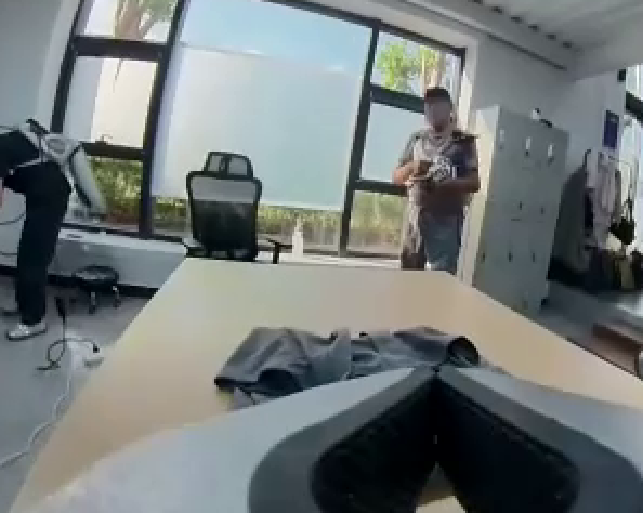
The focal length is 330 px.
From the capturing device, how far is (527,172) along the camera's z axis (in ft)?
7.174

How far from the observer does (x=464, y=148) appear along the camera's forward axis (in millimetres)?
1729

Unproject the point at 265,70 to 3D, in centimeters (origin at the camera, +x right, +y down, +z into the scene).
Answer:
(-53.6, -150.1, 252.0)

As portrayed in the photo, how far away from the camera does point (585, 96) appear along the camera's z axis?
8.221 ft

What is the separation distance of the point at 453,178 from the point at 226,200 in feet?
4.769

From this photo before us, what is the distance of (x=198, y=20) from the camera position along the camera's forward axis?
92.77 inches

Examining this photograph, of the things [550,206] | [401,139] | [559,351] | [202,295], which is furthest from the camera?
[401,139]

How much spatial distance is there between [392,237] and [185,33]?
252.2cm

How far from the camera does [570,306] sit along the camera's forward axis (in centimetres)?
256.0

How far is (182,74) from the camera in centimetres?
246.2

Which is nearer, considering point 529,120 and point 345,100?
point 529,120

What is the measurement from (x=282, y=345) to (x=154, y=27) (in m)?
2.936

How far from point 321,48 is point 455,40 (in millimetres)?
1238

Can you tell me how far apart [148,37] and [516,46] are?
3284 millimetres

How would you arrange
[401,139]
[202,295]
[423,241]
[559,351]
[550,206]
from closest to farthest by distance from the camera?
[559,351]
[202,295]
[423,241]
[550,206]
[401,139]

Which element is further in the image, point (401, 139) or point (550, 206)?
point (401, 139)

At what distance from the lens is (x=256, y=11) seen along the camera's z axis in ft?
7.811

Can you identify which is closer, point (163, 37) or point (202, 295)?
point (202, 295)

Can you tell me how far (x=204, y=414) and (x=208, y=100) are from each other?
265.0 cm

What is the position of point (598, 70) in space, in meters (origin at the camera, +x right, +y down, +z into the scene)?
(2.544, -1.780, 2.026)

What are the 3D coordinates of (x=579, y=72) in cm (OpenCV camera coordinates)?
(251.0, -187.2, 226.4)

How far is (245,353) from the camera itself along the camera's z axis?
58.6 cm

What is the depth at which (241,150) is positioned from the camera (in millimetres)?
2672
